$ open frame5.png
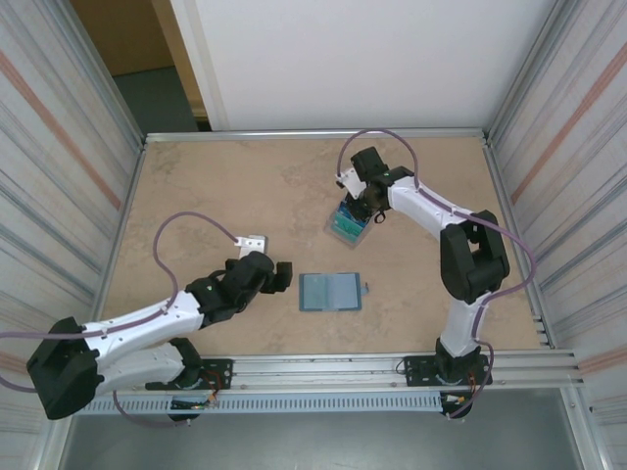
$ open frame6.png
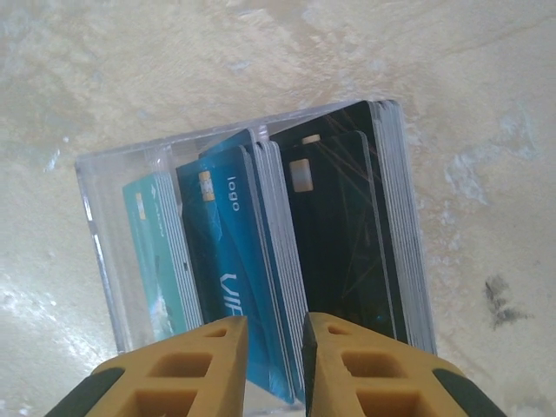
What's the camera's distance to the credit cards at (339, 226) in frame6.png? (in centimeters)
around 11.0 cm
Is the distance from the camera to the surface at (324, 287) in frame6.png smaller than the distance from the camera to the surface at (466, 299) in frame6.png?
yes
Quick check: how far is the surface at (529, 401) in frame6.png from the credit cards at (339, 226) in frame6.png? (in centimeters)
around 18.4 cm
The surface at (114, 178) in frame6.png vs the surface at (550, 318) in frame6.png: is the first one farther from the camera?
no
